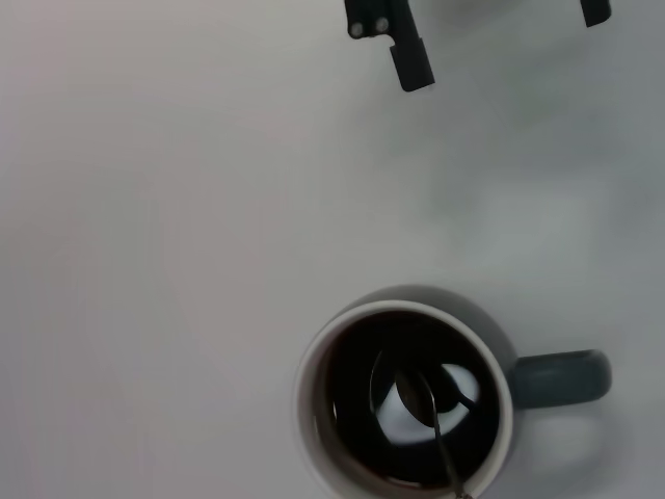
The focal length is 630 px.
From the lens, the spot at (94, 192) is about 37 cm away.
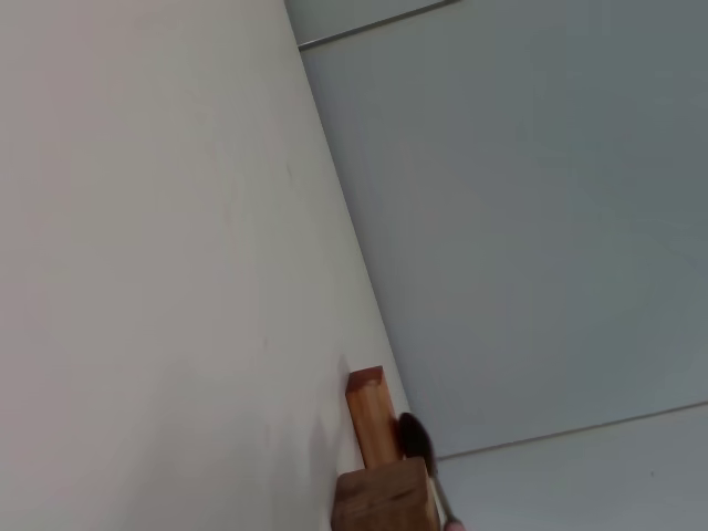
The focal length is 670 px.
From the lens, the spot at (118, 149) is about 12 cm away.
